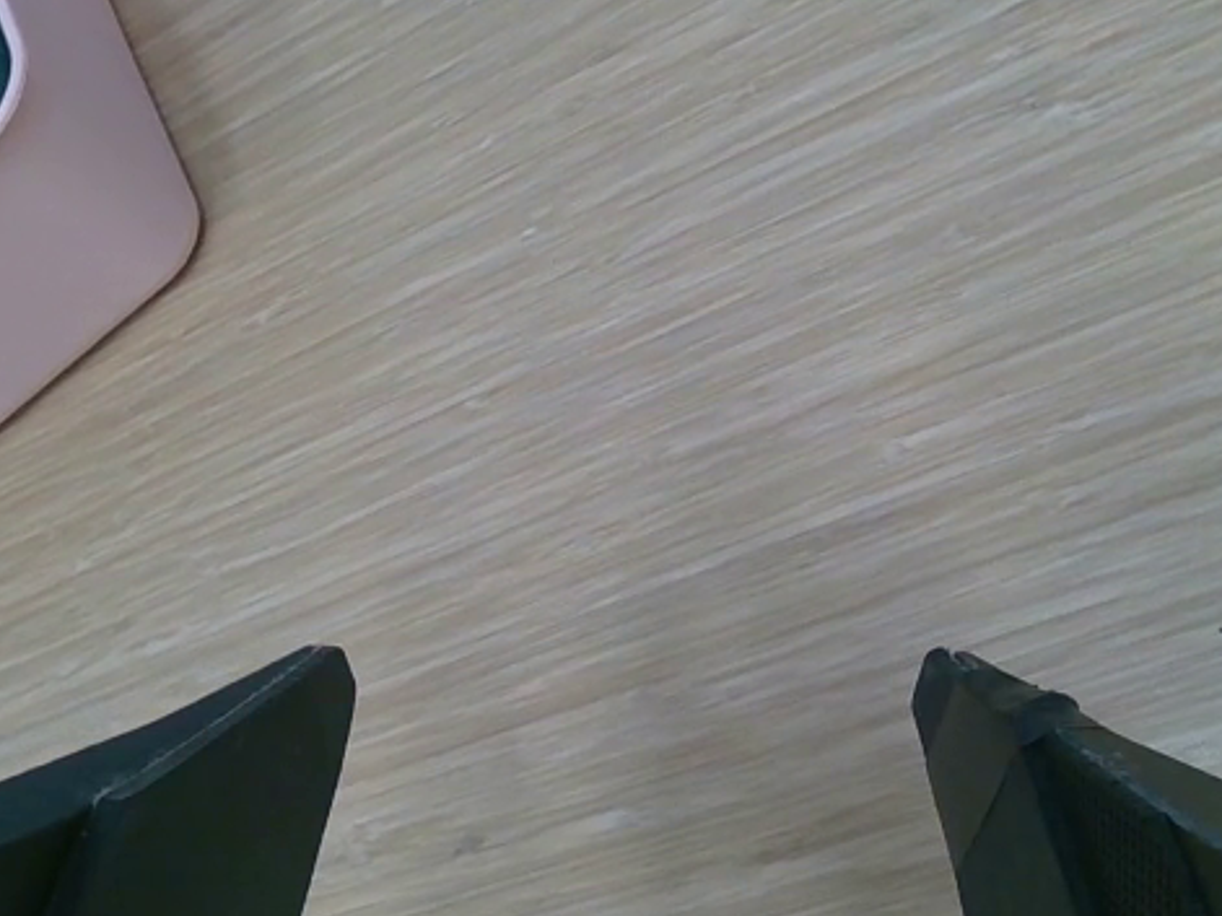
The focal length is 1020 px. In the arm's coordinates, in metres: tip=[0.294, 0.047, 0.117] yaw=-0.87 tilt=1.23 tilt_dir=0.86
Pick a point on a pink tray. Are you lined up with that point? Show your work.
Pink tray: pixel (63, 219)
Where the gripper would land if lowered vertically: (806, 761)
Error right in the image ≈ -0.217 m
Error up in the image ≈ 0.170 m
Image right, in the arm's axes = (cos(yaw), sin(yaw)) = (cos(-0.87), sin(-0.87)) = (0.645, -0.764)
Image up, in the arm's axes = (-sin(yaw), cos(yaw)) = (0.764, 0.645)
Move = error right × image right + error up × image up = -0.217 × (0.645, -0.764) + 0.170 × (0.764, 0.645) = (-0.010, 0.275) m
Target = tip + move = (0.294, 0.047) + (-0.010, 0.275) = (0.284, 0.322) m
Distance to move = √((-0.010)² + 0.275²) = 0.275 m
Lined up (within 0.02 m)? 0.275 ≥ 0.02, so no
